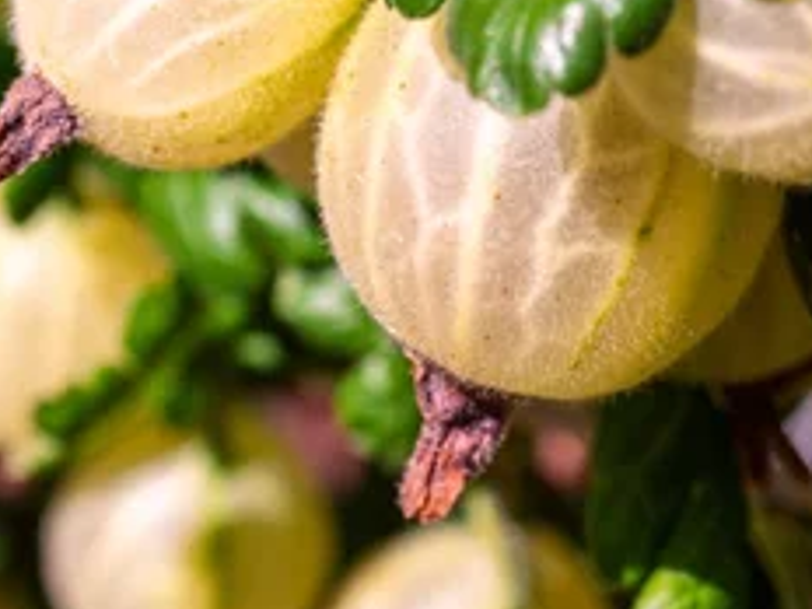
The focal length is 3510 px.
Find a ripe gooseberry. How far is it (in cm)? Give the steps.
Position in the image: (519, 243)
Opposite edges: (323, 134), (698, 337)
Apparent size = sqrt((698 - 323)**2 + (337 - 134)**2) = 426 px
Physical size ~ 1.8 cm
Depth = focal length * physical size / apparent size = 3510 * 1.8 / 426 = 14.8 cm
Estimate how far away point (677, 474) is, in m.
0.172
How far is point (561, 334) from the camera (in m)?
0.149
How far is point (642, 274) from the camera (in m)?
0.147
